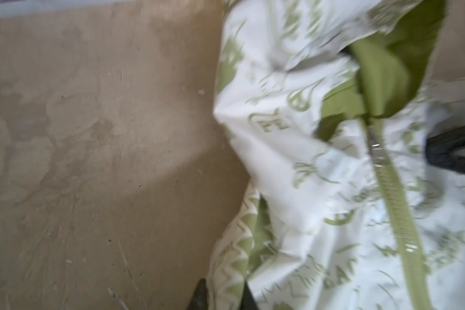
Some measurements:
(1) What is the projected distance from the fingertips to the zipper at [409, 245] along the approach direction, in cm?
Solution: 4.9 cm.
(2) What's the horizontal offset of the zipper at [409, 245] from the tool tip in this view, in cm?
Solution: Right: 13.9 cm.
